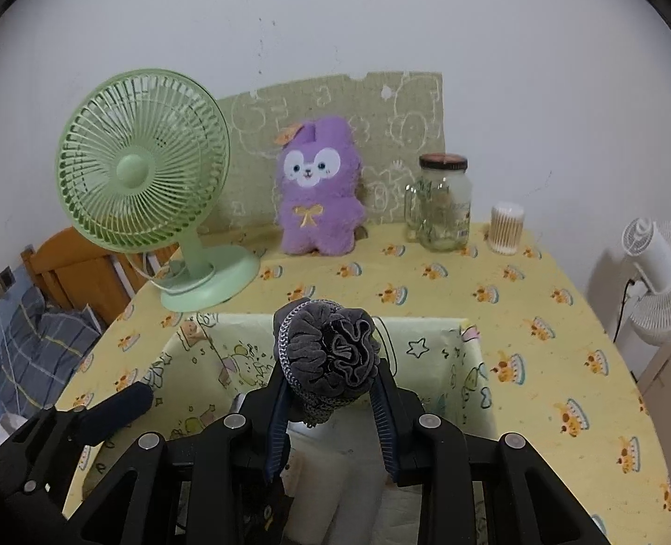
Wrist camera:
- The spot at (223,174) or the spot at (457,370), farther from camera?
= spot at (223,174)
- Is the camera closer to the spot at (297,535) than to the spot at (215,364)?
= yes
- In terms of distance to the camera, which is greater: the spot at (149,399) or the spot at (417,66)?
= spot at (417,66)
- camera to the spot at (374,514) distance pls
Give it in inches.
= 5.1
